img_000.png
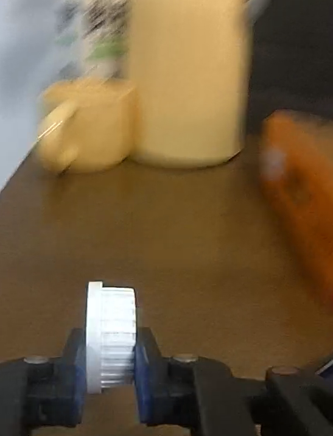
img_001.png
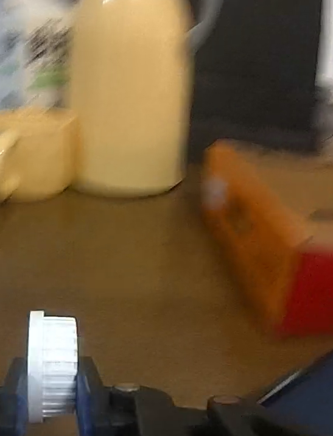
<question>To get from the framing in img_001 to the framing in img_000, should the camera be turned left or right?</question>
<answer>left</answer>
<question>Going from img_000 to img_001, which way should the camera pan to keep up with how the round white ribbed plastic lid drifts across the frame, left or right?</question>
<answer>left</answer>
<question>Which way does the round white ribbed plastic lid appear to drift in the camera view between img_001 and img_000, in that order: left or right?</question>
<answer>right</answer>
